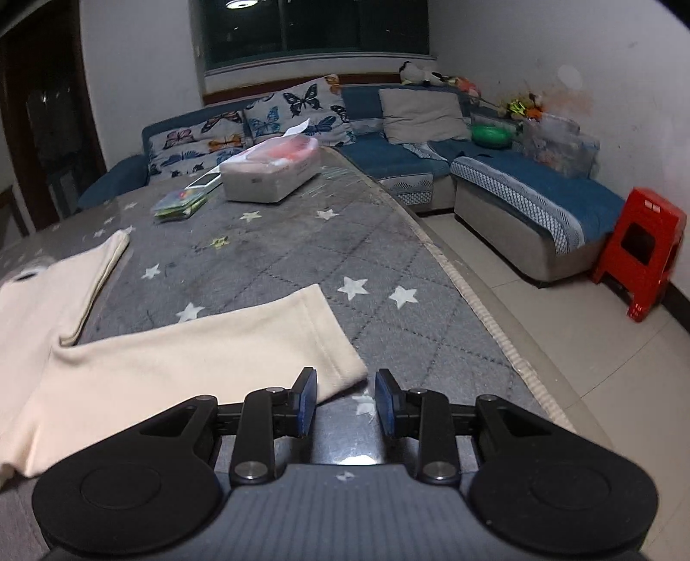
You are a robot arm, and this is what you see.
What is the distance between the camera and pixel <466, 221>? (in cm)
about 157.0 cm
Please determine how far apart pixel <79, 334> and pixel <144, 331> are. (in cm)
about 8.7 cm
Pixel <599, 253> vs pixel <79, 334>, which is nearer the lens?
pixel <79, 334>
